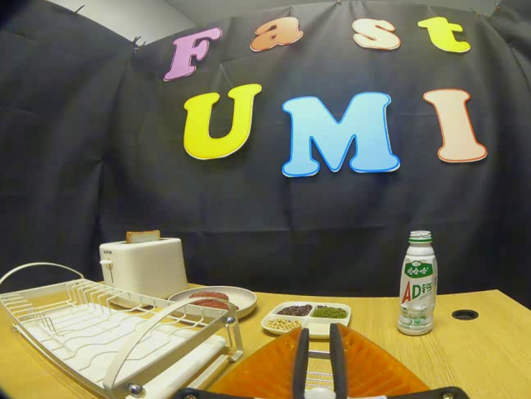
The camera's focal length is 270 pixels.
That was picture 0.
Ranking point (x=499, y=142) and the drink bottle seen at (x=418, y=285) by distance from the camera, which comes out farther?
Point (x=499, y=142).
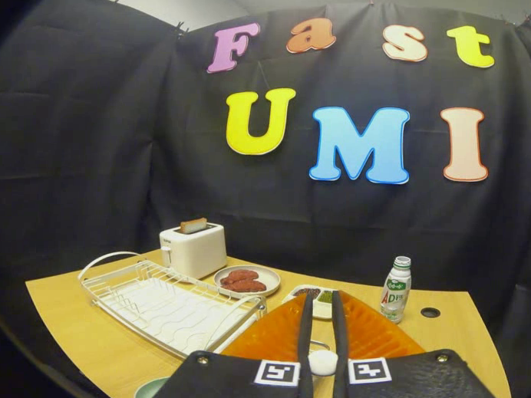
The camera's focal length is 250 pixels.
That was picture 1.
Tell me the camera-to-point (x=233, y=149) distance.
99.7 cm.
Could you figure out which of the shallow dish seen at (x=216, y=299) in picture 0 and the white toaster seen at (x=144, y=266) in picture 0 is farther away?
The white toaster.
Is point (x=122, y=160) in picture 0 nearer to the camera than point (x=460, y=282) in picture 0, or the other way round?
Point (x=460, y=282) in picture 0.
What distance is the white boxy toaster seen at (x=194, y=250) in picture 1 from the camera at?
73.7 cm.
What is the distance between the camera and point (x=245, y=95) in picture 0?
88.5 cm.
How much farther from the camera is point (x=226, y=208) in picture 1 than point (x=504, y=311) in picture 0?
70.0 cm.
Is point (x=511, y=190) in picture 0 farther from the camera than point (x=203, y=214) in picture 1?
No.
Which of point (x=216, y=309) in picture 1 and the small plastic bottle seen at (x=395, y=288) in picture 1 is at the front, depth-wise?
The small plastic bottle seen at (x=395, y=288) in picture 1.
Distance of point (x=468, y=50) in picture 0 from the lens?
64.2 cm.
